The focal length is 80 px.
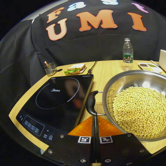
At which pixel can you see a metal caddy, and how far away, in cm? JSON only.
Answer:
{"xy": [50, 68], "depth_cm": 58.1}

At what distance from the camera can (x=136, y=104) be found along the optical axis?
178 millimetres

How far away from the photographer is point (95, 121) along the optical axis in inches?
4.69

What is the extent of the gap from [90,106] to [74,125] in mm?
67

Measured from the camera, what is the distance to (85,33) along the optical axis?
0.573 metres

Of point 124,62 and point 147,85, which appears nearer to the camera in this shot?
point 147,85

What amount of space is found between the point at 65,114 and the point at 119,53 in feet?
2.402

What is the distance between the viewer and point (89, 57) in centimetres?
73.4

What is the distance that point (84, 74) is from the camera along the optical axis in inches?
13.63

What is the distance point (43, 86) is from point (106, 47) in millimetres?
653

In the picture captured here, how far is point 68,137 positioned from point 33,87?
59.1 centimetres

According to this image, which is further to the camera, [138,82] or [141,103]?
[138,82]

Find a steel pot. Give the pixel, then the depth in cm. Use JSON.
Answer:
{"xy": [154, 78], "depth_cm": 19.5}

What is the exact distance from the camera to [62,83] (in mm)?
325

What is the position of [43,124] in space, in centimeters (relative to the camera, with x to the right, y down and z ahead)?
(-11.7, 12.6, 15.1)

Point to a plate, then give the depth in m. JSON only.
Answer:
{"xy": [83, 70], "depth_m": 0.509}

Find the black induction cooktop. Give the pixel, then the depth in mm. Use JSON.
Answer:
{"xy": [57, 101], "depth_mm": 224}

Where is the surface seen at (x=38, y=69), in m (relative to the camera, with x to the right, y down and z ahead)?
(-0.635, -0.211, 0.889)

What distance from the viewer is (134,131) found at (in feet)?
0.358

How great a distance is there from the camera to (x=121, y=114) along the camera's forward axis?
0.166 m

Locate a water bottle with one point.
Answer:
[127, 54]

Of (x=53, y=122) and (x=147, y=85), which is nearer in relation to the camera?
(x=53, y=122)
